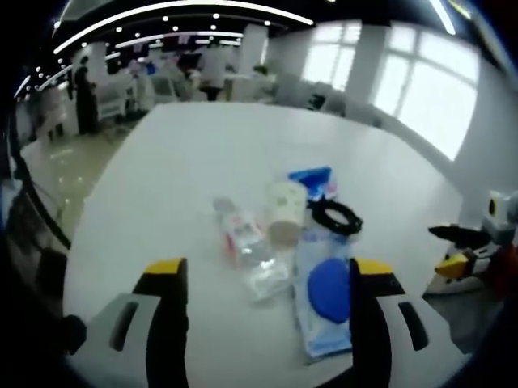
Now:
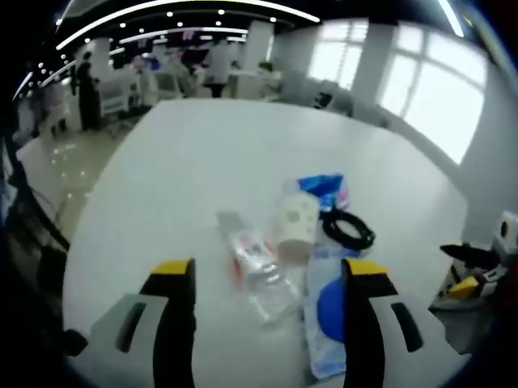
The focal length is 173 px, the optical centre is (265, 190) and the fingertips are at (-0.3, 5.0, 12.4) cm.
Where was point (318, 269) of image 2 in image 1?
[307, 251]
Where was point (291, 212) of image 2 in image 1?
[280, 197]
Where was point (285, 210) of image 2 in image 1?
[274, 196]
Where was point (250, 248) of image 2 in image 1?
[242, 228]
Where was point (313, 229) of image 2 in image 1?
[301, 212]
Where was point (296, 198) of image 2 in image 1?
[284, 185]
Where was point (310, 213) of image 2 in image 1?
[297, 199]
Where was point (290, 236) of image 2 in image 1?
[279, 218]
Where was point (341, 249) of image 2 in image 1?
[329, 233]
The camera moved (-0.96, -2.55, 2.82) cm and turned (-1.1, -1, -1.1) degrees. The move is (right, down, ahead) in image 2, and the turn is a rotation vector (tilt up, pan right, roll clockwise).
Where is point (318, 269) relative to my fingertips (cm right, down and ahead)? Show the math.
Same point in image 1: (307, 251)
Lens distortion: too large to triangulate
Estimated depth ~ 22.9 cm
Right of the camera ~ 7.9 cm
Down from the camera ~ 11.7 cm
From the fingertips = (right, down, depth) - fingertips = (7.9, 11.7, 22.9) - (-0.3, 5.0, 12.4) = (8.2, 6.7, 10.5) cm
Is that point where the fingertips would close? no
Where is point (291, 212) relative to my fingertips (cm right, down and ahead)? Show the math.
Same point in image 1: (280, 197)
Lens distortion: small
Without the rotation = (280, 197) rotated by (1.1, 1, 1.1) degrees = (283, 194)
Parallax in y = 194 - 212 = -18 px
Pixels from centre = 194 - 190 = 4 px
Depth = (focal length * move down - pixels from centre * move ahead) / parallax = (173 * (-2.55) - 4 * 2.82) / (-18) = (-441.15 - 11.28) / (-18) = -452.43 / (-18) = 25.1 cm
Right of the camera = (x - centre x) * depth / focal length = (291 - 265) * 25.1 / 173 = 3.8 cm
Down from the camera = (y - centre y) * depth / focal length = (212 - 190) * 25.1 / 173 = 3.2 cm
From the fingertips = (right, down, depth) - fingertips = (3.8, 3.2, 25.1) - (-0.3, 5.0, 12.4) = (4.1, -1.8, 12.7) cm
Is that point where the fingertips would close? no
